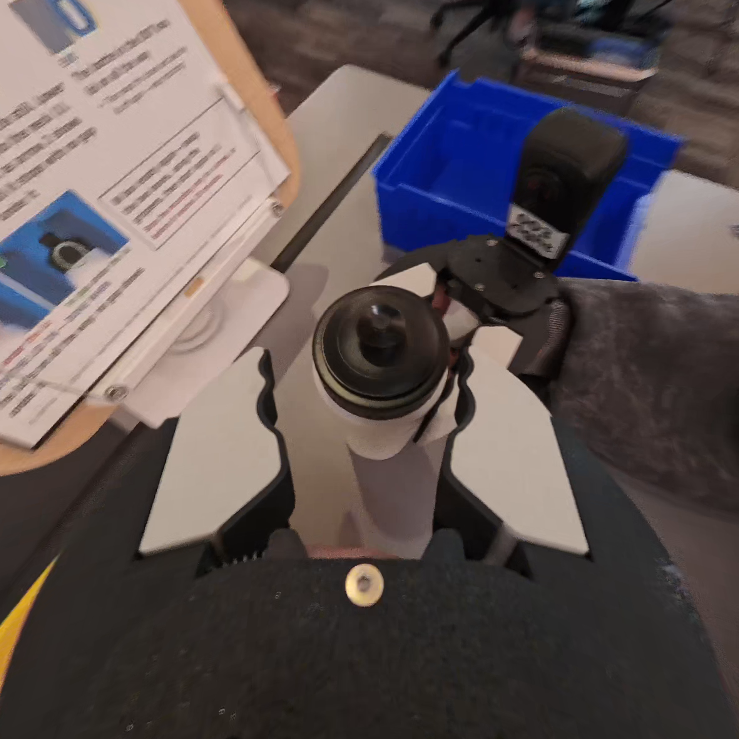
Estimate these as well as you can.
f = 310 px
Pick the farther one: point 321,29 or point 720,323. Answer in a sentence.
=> Point 321,29 is more distant.
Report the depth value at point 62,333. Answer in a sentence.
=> Point 62,333 sits about 0.195 meters away.
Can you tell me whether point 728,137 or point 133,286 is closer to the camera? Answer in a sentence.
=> Point 133,286 is closest.
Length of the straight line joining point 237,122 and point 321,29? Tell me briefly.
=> 2.406 meters or so.
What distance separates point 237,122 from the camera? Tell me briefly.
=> Somewhere near 0.249 meters.
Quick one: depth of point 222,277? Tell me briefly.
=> 0.247 meters or so.
